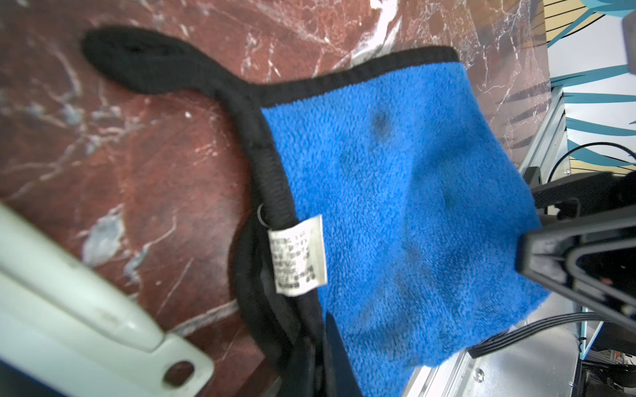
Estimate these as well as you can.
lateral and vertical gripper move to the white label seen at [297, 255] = 0.7 cm to the left, 3.8 cm up
